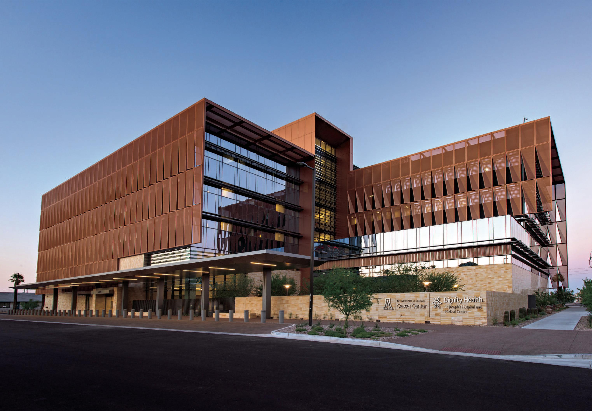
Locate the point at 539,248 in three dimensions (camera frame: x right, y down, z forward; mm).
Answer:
(34451, 6044, 58781)

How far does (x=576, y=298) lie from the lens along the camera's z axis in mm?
70375

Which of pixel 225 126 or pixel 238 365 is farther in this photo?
pixel 225 126

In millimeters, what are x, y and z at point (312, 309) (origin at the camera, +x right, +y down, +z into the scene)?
(1127, 7082, 28375)

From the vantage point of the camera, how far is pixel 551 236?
232ft

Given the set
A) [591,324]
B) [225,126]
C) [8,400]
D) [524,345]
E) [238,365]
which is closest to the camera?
[8,400]

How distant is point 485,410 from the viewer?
701 cm

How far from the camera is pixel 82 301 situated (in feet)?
249

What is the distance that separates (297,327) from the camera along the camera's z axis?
78.8 feet

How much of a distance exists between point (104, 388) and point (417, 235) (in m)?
48.1

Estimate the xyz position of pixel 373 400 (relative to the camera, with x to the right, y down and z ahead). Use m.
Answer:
(1.44, 3.61, 7.69)

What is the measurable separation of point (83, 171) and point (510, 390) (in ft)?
237

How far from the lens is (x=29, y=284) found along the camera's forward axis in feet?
230

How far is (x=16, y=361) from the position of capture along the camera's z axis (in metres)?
13.4

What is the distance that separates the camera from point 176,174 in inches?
1913

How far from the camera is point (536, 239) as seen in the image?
56.4m

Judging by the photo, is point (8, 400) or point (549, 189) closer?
point (8, 400)

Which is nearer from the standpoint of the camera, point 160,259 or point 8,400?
point 8,400

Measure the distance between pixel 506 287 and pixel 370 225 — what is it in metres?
20.2

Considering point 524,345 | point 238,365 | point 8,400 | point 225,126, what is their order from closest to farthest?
1. point 8,400
2. point 238,365
3. point 524,345
4. point 225,126

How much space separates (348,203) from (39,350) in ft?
161

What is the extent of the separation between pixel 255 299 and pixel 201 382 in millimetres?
29399

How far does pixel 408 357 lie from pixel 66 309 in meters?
75.2
